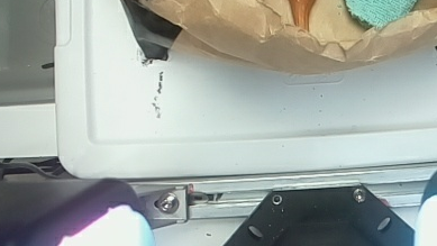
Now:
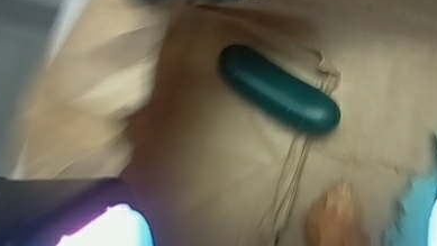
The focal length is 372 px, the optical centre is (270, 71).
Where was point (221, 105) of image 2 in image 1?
out of view
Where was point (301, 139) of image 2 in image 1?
out of view
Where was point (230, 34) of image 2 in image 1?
out of view
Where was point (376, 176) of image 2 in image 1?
out of view
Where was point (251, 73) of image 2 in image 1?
out of view
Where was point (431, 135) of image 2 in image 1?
out of view
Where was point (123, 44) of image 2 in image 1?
out of view
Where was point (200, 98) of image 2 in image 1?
out of view
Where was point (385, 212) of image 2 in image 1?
out of view
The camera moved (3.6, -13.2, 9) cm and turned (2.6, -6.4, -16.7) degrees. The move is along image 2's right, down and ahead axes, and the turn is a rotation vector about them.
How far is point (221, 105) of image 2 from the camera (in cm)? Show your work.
Match in image 1: out of view, so can't triangulate
Depth by eye ≈ 21.4 cm
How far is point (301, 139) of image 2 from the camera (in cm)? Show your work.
Match in image 1: out of view, so can't triangulate
Depth by eye ≈ 20.5 cm
